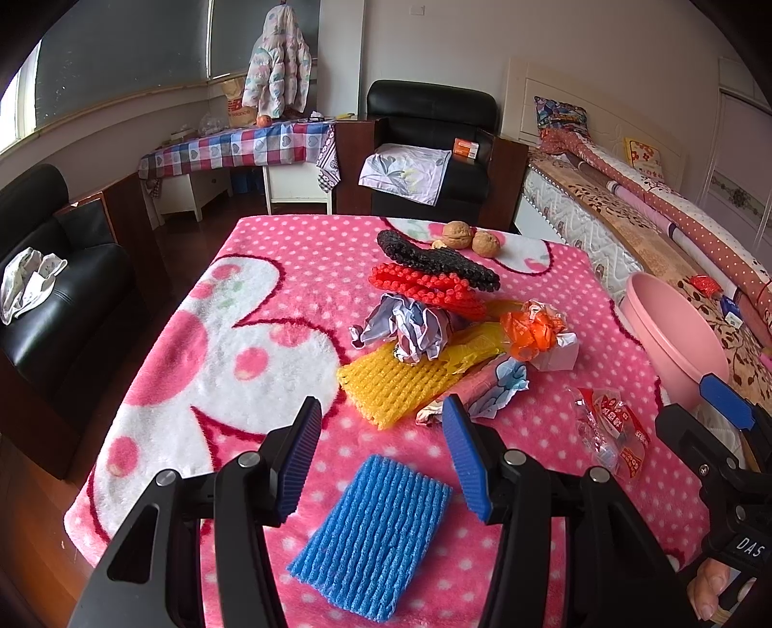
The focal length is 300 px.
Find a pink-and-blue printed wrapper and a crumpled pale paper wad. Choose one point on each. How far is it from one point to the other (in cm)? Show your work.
Pink-and-blue printed wrapper: pixel (488, 389), depth ≈ 18.4 cm
Crumpled pale paper wad: pixel (410, 325), depth ≈ 18.7 cm
Difference across the image ≈ 6.6 cm
Depth difference = 18.7 − 18.4 = 0.3 cm
Straight-line distance = √(difference across the image² + depth difference²) = √(6.6² + 0.3²) = 6.6 cm
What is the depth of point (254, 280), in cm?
29.1
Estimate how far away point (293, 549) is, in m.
0.124
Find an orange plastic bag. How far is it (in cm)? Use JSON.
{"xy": [533, 328], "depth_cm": 19.8}
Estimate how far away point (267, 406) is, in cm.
19.2
